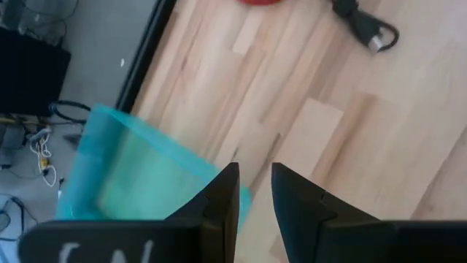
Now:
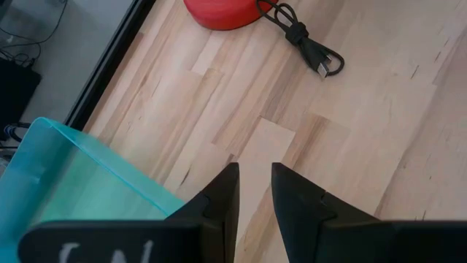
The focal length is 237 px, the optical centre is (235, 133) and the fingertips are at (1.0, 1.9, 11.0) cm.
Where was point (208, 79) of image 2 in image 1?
[250, 58]
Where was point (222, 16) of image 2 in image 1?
out of view
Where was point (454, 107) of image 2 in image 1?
out of view
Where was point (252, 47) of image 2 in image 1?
[296, 22]
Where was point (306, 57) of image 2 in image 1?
[355, 31]
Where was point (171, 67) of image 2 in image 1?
[210, 47]
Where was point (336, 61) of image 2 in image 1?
[389, 34]
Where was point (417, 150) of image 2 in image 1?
out of view
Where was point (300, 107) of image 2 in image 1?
[349, 84]
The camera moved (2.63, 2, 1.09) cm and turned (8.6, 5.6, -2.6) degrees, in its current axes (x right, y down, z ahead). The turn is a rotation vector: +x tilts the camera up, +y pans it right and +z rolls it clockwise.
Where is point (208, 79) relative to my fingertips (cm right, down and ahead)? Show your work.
Match in image 1: (250, 58)
Lens distortion: small
With the camera's turn undone = (250, 58) rotated by (-8.6, -5.6, 2.6) degrees = (229, 96)
Parallax in x = 229 - 208 = 21 px
Pixels from centre = 229 - 235 = -6 px
Depth = (focal length * move right - pixels from centre * move ahead) / parallax = (237 * 2.63 - (-6) * 1.09) / 21 = (623.31 - (-6.54)) / 21 = 629.85 / 21 = 30.0 cm
Right of the camera = (x - centre x) * depth / focal length = (208 - 235) * 30.0 / 237 = -3.4 cm
Down from the camera = (y - centre y) * depth / focal length = (79 - 133) * 30.0 / 237 = -6.8 cm
From the fingertips = (right, down, depth) - fingertips = (-3.4, -6.8, 30.0) - (1.0, 1.9, 11.0) = (-4.4, -8.7, 19.0) cm
Between the fingers? no
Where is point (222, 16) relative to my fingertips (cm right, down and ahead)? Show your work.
Match in image 1: out of view, so can't triangulate
Depth by eye ≈ 28.8 cm
Right of the camera = (x - centre x) * depth / focal length = (222 - 235) * 28.8 / 237 = -1.6 cm
Down from the camera = (y - centre y) * depth / focal length = (16 - 133) * 28.8 / 237 = -14.2 cm
From the fingertips = (right, down, depth) - fingertips = (-1.6, -14.2, 28.8) - (1.0, 1.9, 11.0) = (-2.6, -16.1, 17.8) cm
Between the fingers? no
